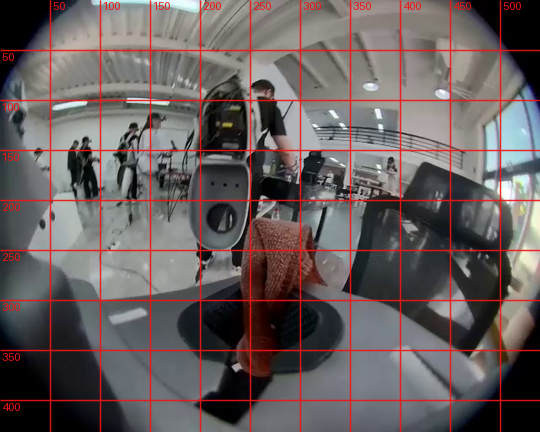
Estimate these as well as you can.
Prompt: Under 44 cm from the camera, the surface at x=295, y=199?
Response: no

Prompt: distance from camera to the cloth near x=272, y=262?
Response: Looking through the camera, the cloth near x=272, y=262 is about 7.9 cm away.

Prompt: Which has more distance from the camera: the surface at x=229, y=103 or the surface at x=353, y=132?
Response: Of the pair the surface at x=353, y=132 and the surface at x=229, y=103, the one farther out is the surface at x=353, y=132.

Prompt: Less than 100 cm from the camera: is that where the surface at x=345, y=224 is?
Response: no

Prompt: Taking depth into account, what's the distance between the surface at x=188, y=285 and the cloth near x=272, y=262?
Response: The distance of the surface at x=188, y=285 from the cloth near x=272, y=262 is about 116.9 cm.

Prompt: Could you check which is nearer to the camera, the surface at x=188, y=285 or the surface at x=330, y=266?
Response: Looking at the surface at x=188, y=285 and the surface at x=330, y=266, what sits nearer the lens is the surface at x=188, y=285.

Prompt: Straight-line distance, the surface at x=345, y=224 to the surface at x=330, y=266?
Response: The estimated distance from the surface at x=330, y=266 to the surface at x=345, y=224 is 112.6 cm.

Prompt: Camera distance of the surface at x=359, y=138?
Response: The camera sees the surface at x=359, y=138 at a depth of 457.3 cm.

